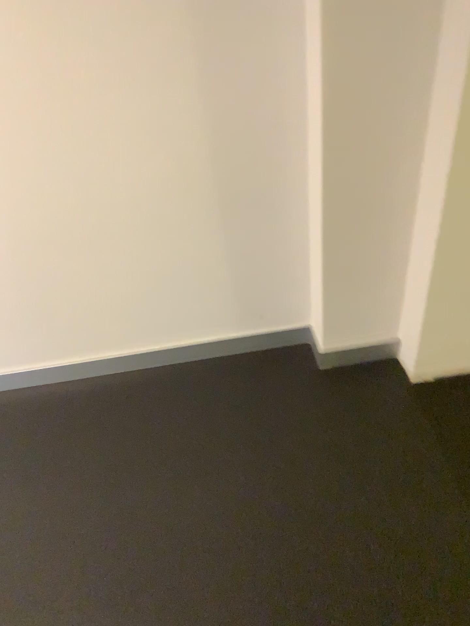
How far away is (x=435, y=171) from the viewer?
47.3 inches

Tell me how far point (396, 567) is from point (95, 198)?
1197mm

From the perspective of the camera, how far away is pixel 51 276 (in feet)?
5.01

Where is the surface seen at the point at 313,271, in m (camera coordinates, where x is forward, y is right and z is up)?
(1.58, 0.24, 0.12)

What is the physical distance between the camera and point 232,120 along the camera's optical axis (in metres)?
1.27

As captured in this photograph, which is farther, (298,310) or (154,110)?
(298,310)

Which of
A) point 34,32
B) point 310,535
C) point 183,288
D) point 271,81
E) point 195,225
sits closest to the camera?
point 34,32

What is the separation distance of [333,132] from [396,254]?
1.39 feet

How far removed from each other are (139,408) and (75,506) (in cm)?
36

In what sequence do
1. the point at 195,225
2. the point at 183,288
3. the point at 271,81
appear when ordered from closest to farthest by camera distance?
1. the point at 271,81
2. the point at 195,225
3. the point at 183,288

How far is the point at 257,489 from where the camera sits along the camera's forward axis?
1.44 m

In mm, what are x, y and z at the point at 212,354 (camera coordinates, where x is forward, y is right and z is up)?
(1797, -79, -150)

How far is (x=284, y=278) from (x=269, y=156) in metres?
0.42

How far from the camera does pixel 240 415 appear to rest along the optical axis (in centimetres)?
162

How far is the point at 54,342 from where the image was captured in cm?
171

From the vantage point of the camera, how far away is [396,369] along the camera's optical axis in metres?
1.69

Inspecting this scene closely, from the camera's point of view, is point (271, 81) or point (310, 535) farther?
point (310, 535)

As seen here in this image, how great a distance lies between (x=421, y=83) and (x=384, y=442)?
3.12 ft

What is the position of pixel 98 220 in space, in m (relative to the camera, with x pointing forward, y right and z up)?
(1.42, -0.38, 0.25)

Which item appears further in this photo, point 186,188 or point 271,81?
point 186,188

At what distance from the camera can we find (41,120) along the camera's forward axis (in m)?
1.23

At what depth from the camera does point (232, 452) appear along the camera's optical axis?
153cm

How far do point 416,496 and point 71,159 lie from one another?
4.09 feet
